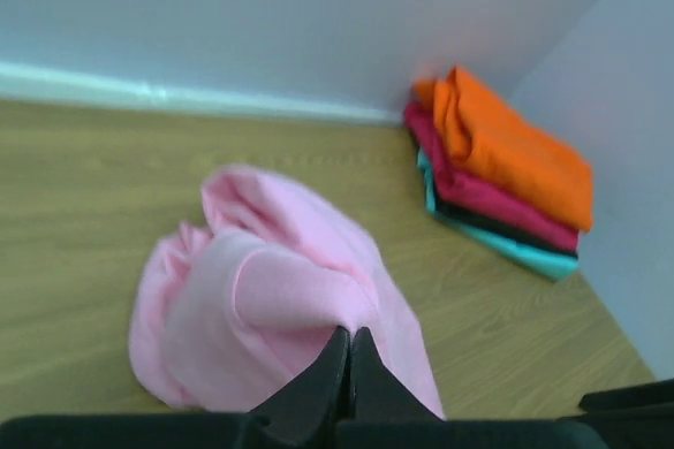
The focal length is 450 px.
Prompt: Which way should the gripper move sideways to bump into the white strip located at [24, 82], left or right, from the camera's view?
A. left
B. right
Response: A. left

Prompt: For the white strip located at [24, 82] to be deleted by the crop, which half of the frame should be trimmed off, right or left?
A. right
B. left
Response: B. left

